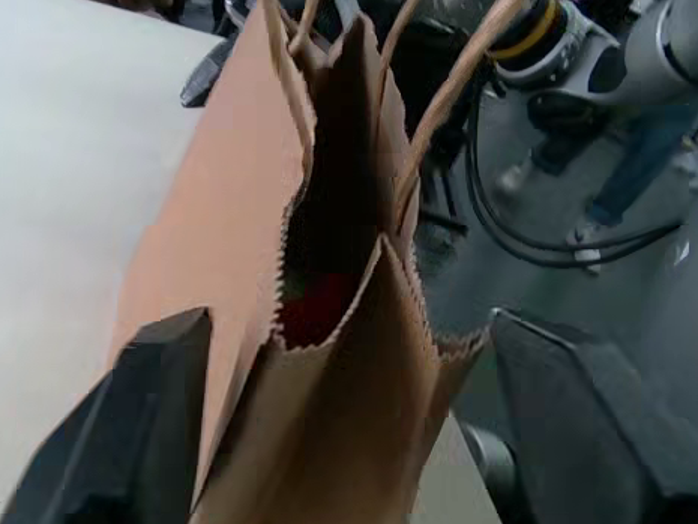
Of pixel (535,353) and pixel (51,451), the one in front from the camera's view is pixel (51,451).
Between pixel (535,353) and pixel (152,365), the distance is 0.052 m.
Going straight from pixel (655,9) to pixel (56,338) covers 0.398 m.
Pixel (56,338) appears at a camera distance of 0.220 m.
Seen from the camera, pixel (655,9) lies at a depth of 0.394 m.
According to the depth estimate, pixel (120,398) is 0.068 m from the camera.
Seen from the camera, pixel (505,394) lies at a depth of 0.091 m.
